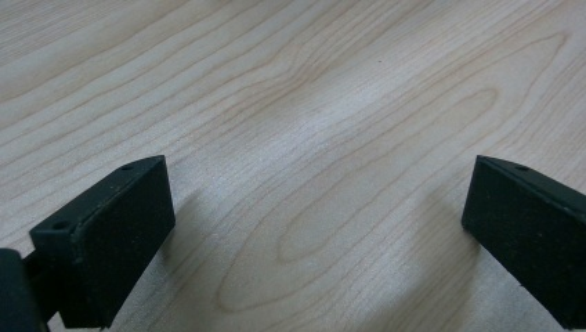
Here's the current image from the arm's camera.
What distance is there between the surface at (21, 33) and the surface at (295, 262)?
Answer: Around 15.0 cm
Let me know whether the surface at (393, 122) is farther from the camera than 4.8 cm.
Answer: Yes
depth from camera for the surface at (458, 302)
Answer: Around 8.6 cm
What is the distance between the camera and the surface at (98, 202)?
Answer: Around 6.0 cm
The surface at (263, 217) — depth?
Answer: Around 9.6 cm
If you measured from the camera, how much farther would the surface at (21, 33) be than the surface at (154, 252)?
Answer: Around 5.3 cm
I need to know: is the surface at (295, 262) over 6 cm from the camera?
Answer: Yes
How far would I have to move to get from the surface at (98, 202) to the surface at (263, 217) in a straight line?
Answer: Around 4.8 cm
